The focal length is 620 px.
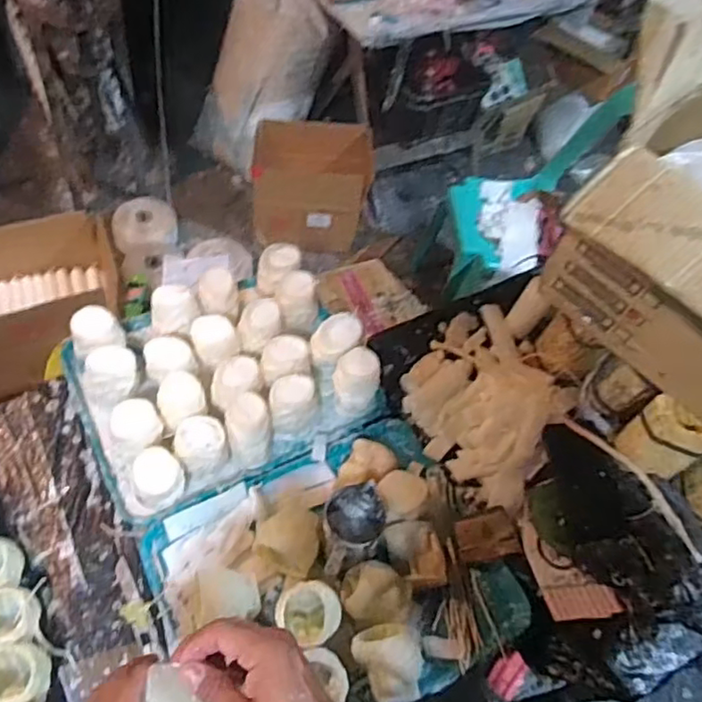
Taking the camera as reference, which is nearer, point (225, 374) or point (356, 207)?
point (225, 374)

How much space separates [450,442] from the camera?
0.907 metres

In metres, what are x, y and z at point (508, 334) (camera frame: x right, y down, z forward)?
(0.252, -0.025, 1.052)

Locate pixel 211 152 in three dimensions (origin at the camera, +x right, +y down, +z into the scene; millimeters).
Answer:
(-498, -692, 2136)

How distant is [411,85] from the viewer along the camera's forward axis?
2071 mm

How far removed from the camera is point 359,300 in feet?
5.021

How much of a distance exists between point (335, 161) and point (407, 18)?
414 millimetres

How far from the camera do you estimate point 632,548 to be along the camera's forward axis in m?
0.836

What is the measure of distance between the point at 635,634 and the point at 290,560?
0.438 m

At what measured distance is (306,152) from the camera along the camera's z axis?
187.0cm

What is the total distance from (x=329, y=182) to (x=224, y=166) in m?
0.485

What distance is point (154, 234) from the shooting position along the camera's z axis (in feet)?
6.153

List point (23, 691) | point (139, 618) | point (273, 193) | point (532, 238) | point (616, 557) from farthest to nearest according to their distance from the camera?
point (273, 193), point (532, 238), point (616, 557), point (139, 618), point (23, 691)

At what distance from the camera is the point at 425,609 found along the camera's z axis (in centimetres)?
81.6

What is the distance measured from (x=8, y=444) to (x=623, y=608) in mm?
865

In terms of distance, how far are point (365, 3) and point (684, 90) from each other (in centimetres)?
113.4

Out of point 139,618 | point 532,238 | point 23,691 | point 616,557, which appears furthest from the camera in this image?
point 532,238

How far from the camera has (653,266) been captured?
660 mm

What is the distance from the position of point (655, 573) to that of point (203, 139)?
188.6cm

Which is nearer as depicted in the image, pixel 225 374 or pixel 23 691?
pixel 23 691

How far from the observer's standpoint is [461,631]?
0.800 metres

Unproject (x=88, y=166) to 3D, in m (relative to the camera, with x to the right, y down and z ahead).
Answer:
(-0.883, -0.616, 1.986)

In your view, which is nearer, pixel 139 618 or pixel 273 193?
pixel 139 618
